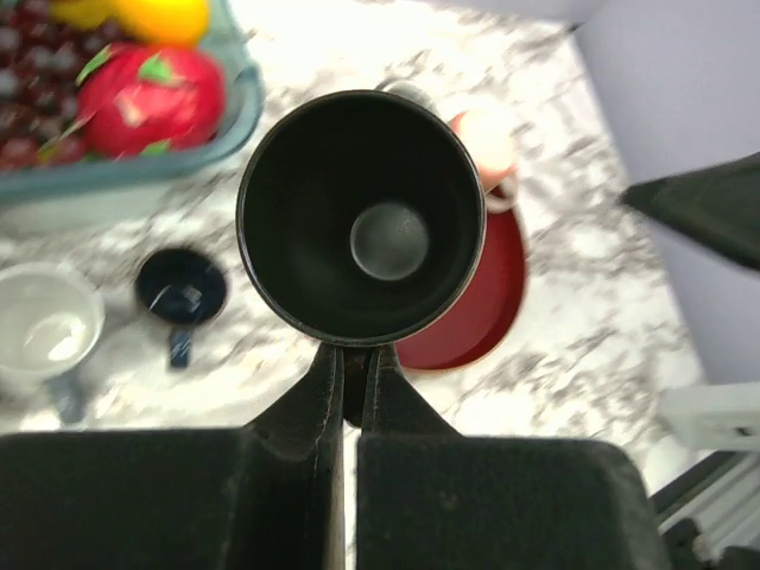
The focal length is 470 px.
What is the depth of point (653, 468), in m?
0.59
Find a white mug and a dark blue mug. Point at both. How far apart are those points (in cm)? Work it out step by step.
White mug: at (51, 308), depth ≈ 34.3 cm
Dark blue mug: at (181, 285), depth ≈ 37.9 cm
Difference across the image ≈ 8.4 cm
Depth difference = 37.9 - 34.3 = 3.6 cm
Total distance = sqrt(difference across the image^2 + depth difference^2) = sqrt(8.4^2 + 3.6^2) = 9.1 cm
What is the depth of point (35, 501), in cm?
3.1
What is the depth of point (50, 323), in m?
0.35
